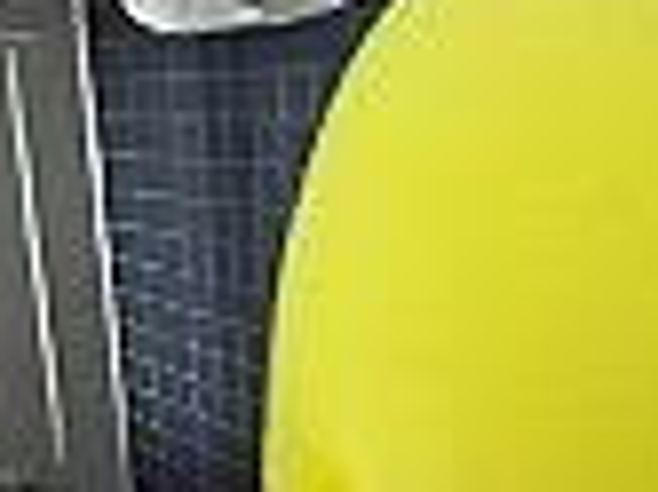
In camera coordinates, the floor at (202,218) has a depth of 0.947m.
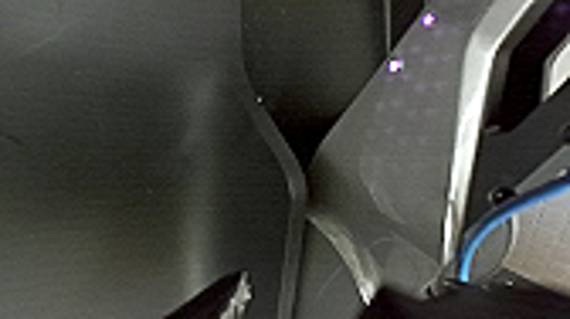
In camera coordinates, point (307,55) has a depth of 0.225m.
